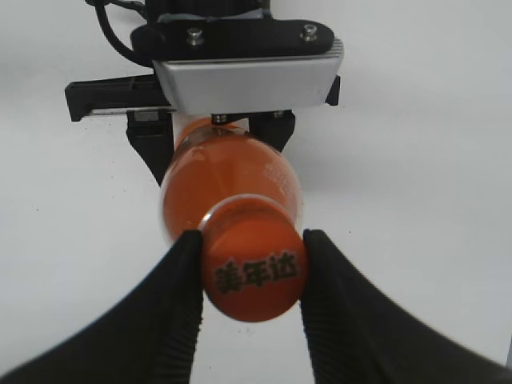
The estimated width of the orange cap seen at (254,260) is 0.027 m.
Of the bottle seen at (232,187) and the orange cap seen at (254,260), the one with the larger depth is the bottle.
